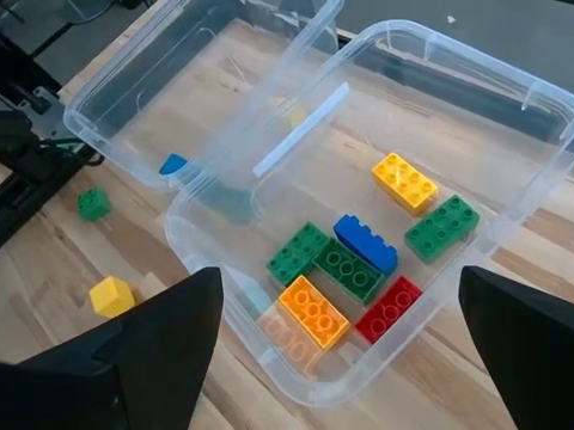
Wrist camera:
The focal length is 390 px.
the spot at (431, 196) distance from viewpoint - 38.3cm
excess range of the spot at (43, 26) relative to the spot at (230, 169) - 226.7cm
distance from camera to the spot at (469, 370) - 31.5cm
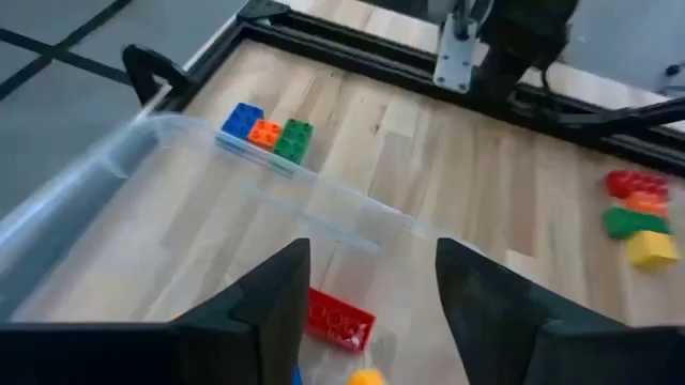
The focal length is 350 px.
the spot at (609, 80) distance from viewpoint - 56.5cm
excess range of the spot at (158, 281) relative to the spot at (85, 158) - 10.8cm
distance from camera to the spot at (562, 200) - 42.8cm
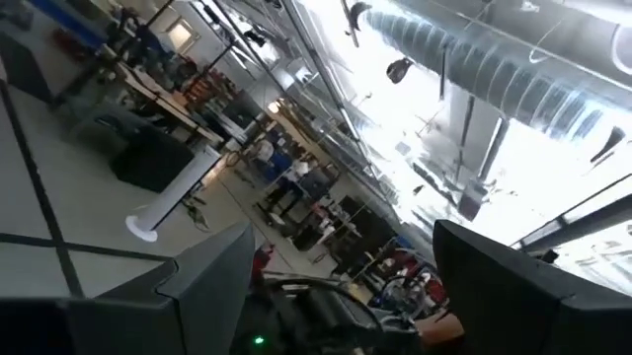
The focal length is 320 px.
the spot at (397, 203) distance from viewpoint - 552.2cm
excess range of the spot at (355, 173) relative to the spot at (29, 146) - 317.8cm
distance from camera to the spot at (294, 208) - 554.1cm
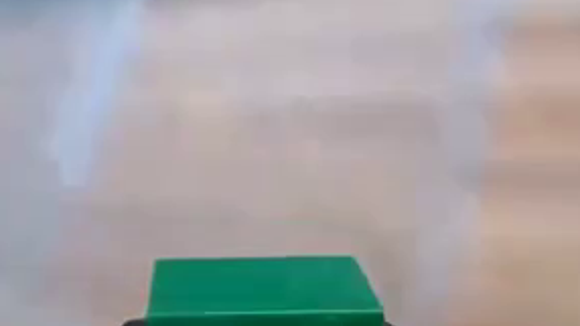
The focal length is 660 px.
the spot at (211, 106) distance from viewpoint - 44.7cm
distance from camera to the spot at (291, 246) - 37.5cm
